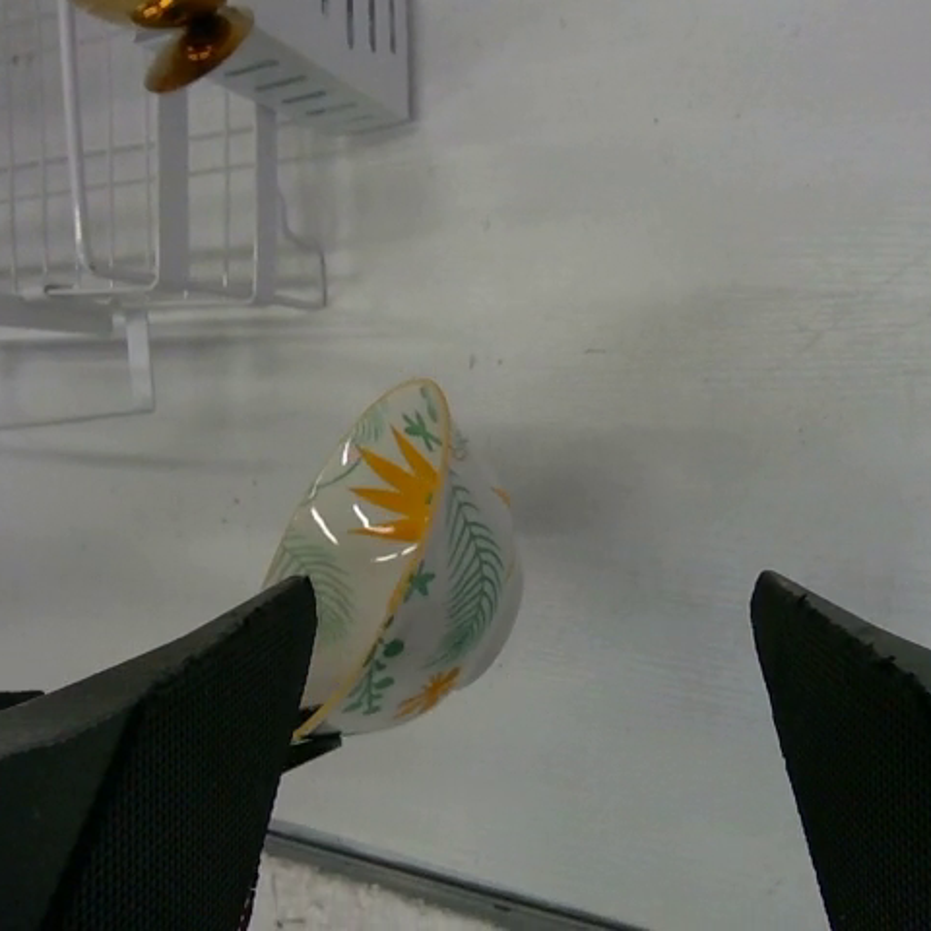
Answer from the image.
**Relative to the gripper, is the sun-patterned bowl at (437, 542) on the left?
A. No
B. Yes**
B.

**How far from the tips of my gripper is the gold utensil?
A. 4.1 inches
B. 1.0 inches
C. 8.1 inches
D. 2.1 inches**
C.

